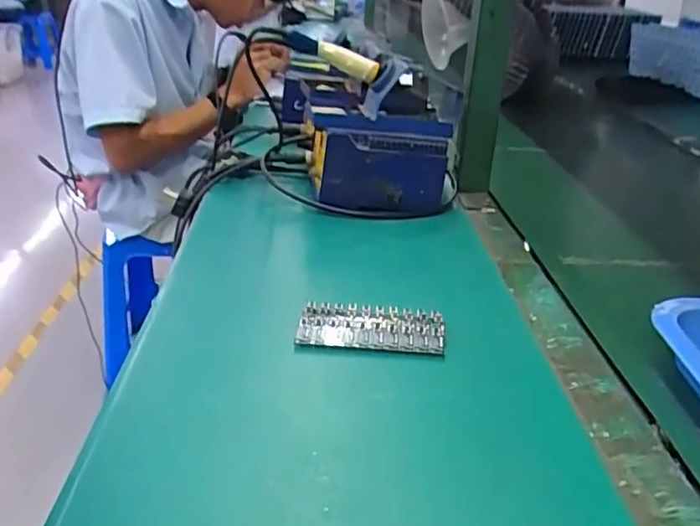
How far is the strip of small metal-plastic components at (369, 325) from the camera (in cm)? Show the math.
Endpoints: (298, 322), (445, 332)
Physical span ~ 11.2 cm
Apparent span = sqrt((445 - 298)**2 + (332 - 322)**2) = 147 px
Focal length ~ 610 px
Depth = focal length * physical span / apparent span = 610 * 11.2 / 147 = 46.5 cm
